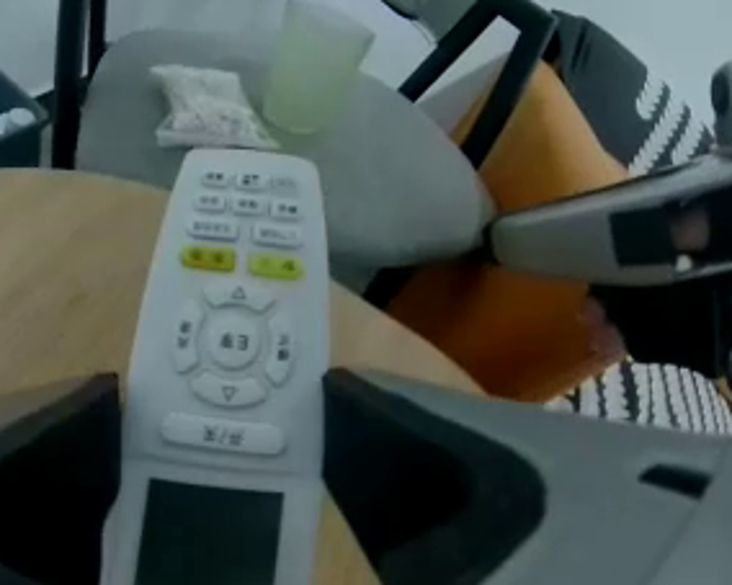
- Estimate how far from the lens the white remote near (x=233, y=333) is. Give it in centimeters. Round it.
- 10 cm
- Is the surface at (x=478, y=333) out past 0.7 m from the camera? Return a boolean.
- False
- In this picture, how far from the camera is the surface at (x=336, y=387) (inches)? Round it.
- 4 in
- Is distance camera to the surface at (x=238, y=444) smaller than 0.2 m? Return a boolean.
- True
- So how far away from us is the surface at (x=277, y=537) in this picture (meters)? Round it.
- 0.09 m
